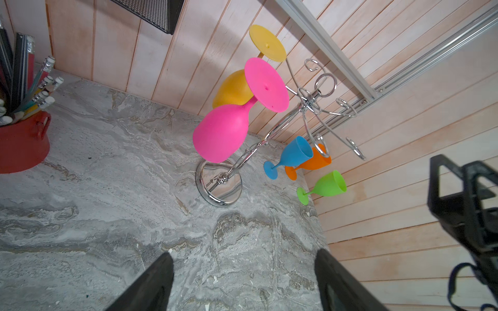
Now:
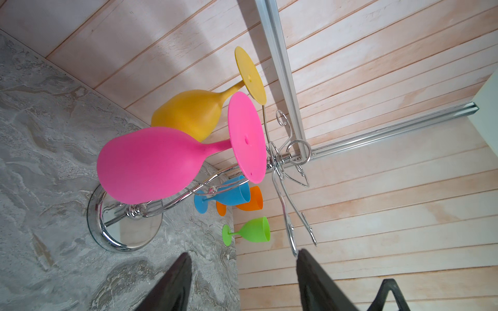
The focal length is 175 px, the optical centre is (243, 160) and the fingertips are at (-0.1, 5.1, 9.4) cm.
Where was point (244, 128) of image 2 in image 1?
[262, 79]
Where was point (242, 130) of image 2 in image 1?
[260, 81]
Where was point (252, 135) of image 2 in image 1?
[271, 83]
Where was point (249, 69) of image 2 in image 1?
[266, 38]
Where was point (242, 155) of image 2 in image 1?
[263, 98]
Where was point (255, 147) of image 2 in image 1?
[275, 90]
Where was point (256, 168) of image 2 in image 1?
[278, 102]
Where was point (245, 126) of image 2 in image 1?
[262, 78]
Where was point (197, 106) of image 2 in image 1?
[235, 83]
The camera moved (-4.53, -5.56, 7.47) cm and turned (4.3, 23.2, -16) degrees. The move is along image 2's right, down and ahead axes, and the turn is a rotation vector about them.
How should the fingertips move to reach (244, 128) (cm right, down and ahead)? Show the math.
Match in image 1: (262, 79)
Lens distortion: small, but non-square pixels can throw off triangulation
Depth by eye: about 15.2 cm
Right of the camera: about 0.0 cm
Down from the camera: about -2.6 cm
Offset = (right, down, depth) - fingertips = (0.0, -2.6, 15.2) - (-0.1, 5.1, 9.4) = (0.1, -7.7, 5.8) cm
Between the fingers? no
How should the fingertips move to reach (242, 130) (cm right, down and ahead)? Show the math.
Match in image 1: (260, 81)
Lens distortion: small, but non-square pixels can throw off triangulation
Depth by eye: about 14.8 cm
Right of the camera = (x - centre x) * depth / focal length = (242 - 243) * 14.8 / 175 = -0.1 cm
Down from the camera = (y - centre y) * depth / focal length = (130 - 160) * 14.8 / 175 = -2.5 cm
Offset = (right, down, depth) - fingertips = (-0.1, -2.5, 14.8) - (-0.1, 5.1, 9.4) = (0.0, -7.6, 5.4) cm
Between the fingers? no
